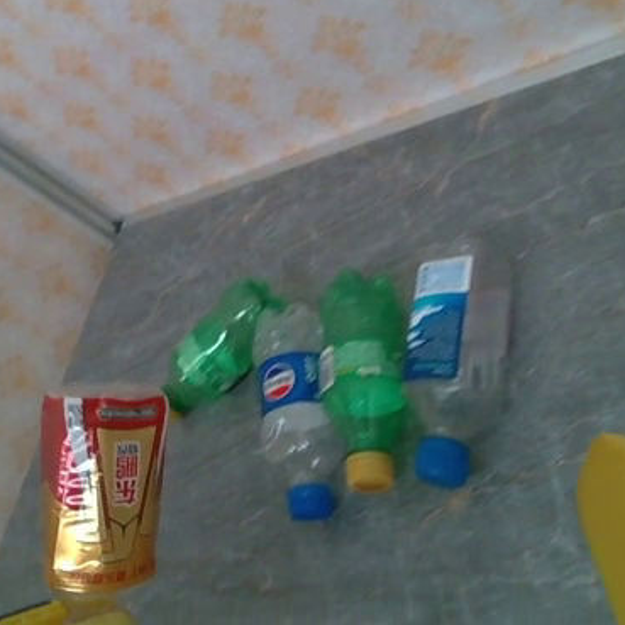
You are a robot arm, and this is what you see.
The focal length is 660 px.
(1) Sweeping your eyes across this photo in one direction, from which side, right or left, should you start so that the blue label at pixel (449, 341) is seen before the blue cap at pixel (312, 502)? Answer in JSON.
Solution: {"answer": "right"}
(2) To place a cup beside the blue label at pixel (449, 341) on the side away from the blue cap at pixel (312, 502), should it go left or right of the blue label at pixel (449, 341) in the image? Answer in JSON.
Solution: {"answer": "right"}
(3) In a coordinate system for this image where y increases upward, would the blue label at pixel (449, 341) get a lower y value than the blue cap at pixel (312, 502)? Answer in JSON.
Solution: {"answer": "no"}
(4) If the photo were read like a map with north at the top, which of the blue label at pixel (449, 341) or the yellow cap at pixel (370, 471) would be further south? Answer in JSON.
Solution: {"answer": "the yellow cap"}
